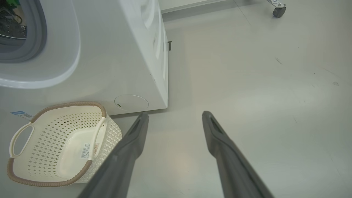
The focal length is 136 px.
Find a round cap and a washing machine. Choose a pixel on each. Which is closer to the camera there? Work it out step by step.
Round cap: at (131, 102), depth ≈ 44.8 cm
Washing machine: at (132, 54), depth ≈ 28.7 cm
Compare the depths: 28.7 < 44.8
Closer: washing machine
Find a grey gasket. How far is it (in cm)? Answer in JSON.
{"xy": [38, 33], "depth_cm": 25.1}
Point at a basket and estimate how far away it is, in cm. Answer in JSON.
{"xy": [68, 104], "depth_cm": 42.0}
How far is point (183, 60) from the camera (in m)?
0.641
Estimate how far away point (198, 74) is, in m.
0.578
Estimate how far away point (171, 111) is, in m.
0.504
